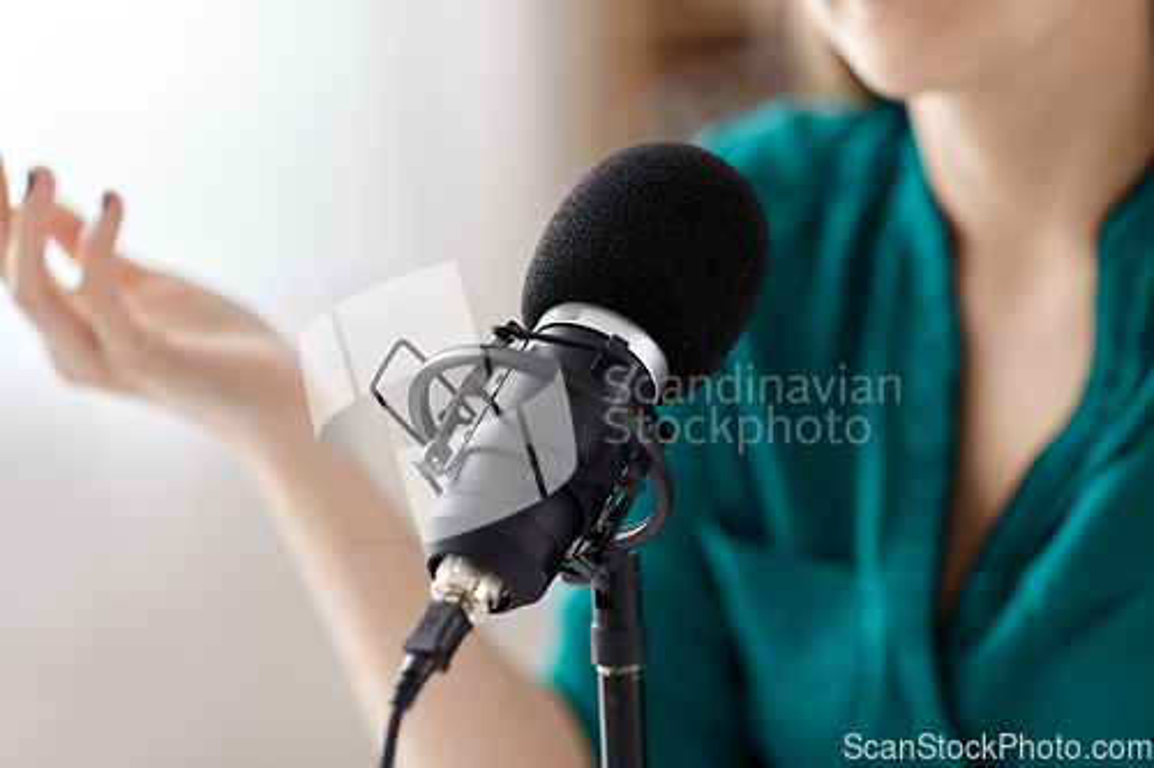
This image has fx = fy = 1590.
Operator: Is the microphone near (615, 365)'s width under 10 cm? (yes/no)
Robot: yes
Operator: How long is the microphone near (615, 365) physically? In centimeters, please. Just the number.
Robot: 21.7
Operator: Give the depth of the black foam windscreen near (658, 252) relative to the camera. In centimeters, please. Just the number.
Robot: 52.2
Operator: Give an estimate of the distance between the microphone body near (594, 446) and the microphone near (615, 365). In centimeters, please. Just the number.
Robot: 3.0
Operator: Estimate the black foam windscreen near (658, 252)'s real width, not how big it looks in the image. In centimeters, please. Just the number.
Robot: 7.3
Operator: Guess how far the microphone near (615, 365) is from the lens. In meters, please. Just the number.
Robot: 0.489
